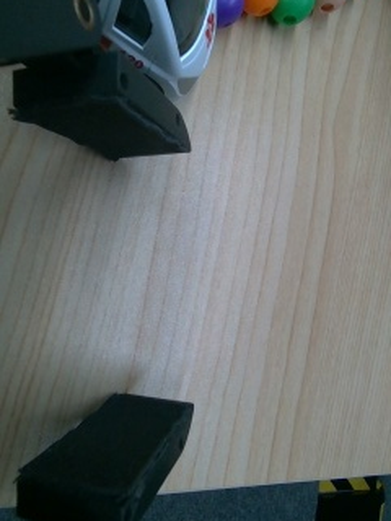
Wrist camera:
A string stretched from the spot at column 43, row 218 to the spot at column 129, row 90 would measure 4.8 cm.
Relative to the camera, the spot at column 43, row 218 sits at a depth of 9.5 cm.
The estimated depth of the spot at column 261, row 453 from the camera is 13.5 cm.
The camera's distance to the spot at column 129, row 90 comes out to 6.2 cm.
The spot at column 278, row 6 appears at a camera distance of 12.1 cm.
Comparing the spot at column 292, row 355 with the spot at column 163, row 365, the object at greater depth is the spot at column 292, row 355.
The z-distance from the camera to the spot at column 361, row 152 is 16.0 cm.
